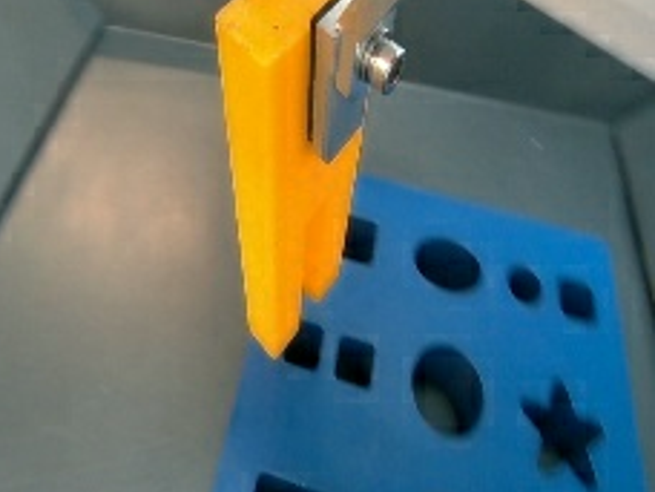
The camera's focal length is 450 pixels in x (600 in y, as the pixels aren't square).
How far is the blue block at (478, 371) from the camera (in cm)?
27.4
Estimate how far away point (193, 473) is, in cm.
29.3
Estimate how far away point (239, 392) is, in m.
0.268
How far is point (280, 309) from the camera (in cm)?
19.8
